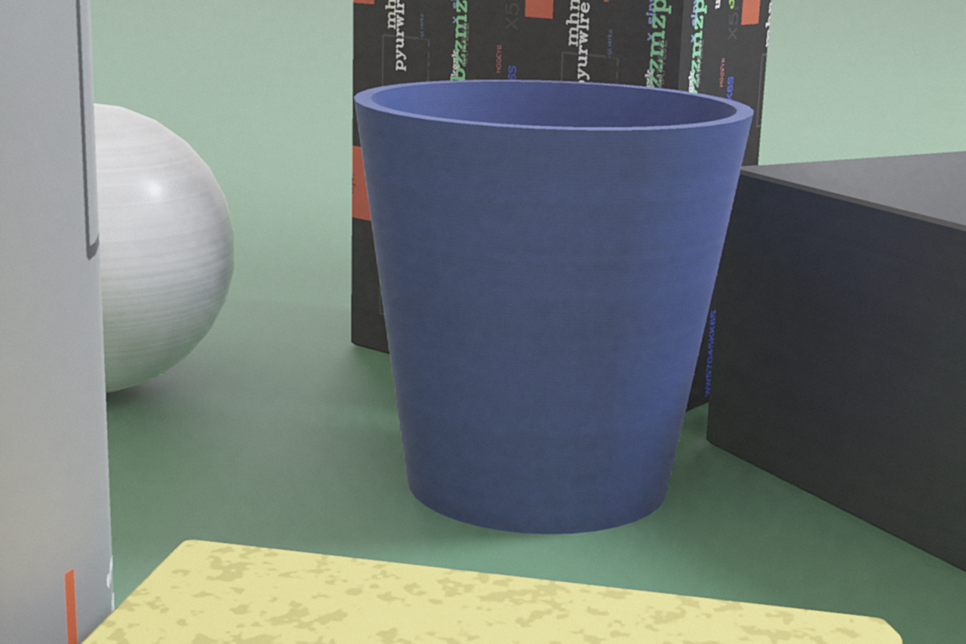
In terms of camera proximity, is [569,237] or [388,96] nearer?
[569,237]

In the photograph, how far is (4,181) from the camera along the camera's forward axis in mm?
164

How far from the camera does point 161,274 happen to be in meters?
0.32

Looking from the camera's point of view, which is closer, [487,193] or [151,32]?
[487,193]

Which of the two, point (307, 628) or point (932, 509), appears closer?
point (307, 628)

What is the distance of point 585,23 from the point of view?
32.6 centimetres

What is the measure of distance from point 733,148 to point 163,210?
126mm

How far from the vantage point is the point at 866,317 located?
0.28 m

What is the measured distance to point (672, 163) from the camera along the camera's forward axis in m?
0.25

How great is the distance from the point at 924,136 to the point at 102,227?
610mm

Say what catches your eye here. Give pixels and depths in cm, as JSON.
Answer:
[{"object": "cup", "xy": [546, 287], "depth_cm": 25.5}]

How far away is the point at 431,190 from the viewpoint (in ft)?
0.84

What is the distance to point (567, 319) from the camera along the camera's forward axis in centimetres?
25.8

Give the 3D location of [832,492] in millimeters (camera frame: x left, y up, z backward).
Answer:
(-69, -34, -292)

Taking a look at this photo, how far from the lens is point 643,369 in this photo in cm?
26.7

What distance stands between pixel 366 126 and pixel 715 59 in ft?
0.31

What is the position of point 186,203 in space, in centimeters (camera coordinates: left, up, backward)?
(6.5, 2.6, -32.4)

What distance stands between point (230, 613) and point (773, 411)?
15.5cm
